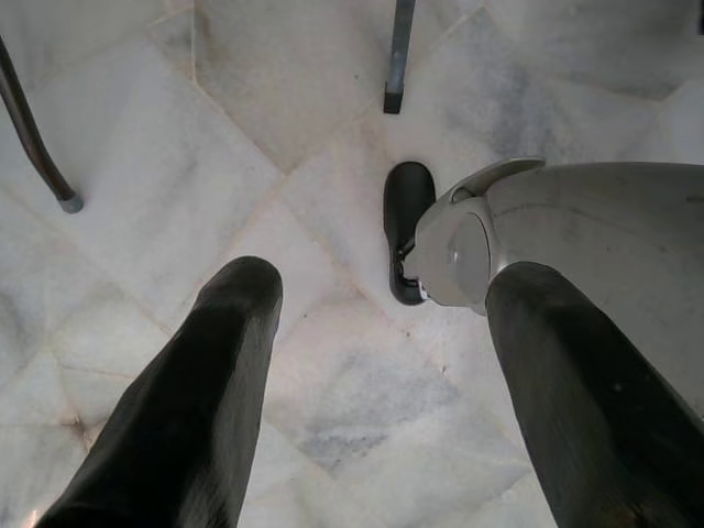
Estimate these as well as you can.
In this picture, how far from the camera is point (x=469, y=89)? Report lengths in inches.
Point (x=469, y=89) sits about 22.4 in away.
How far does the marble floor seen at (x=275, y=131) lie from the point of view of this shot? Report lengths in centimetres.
It's roughly 58.1 cm from the lens.
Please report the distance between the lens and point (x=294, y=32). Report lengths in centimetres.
55.6 cm.
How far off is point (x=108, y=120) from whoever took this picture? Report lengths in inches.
The camera is 22.8 in from point (x=108, y=120).
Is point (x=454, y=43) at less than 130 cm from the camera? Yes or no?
Yes
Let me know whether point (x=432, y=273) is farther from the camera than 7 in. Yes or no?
Yes
